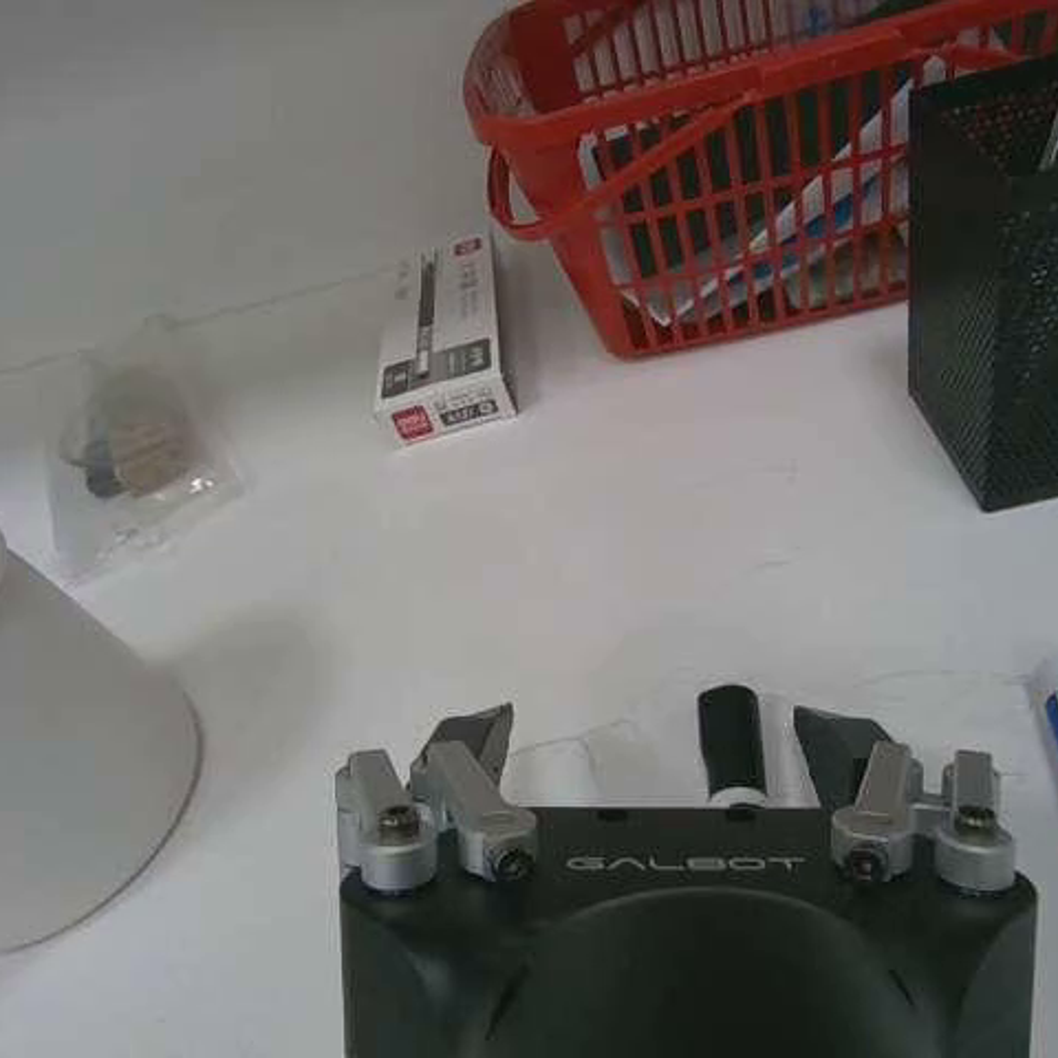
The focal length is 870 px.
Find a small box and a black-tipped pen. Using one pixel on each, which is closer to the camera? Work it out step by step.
Small box: at (446, 340), depth ≈ 38.9 cm
Black-tipped pen: at (728, 739), depth ≈ 22.2 cm
Compare the depths: 22.2 < 38.9
Closer: black-tipped pen
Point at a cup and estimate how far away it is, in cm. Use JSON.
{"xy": [18, 763], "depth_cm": 21.8}
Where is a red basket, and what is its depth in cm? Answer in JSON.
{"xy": [737, 155], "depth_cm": 30.4}
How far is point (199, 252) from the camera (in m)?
0.498
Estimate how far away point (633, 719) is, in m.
0.251
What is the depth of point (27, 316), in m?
0.518
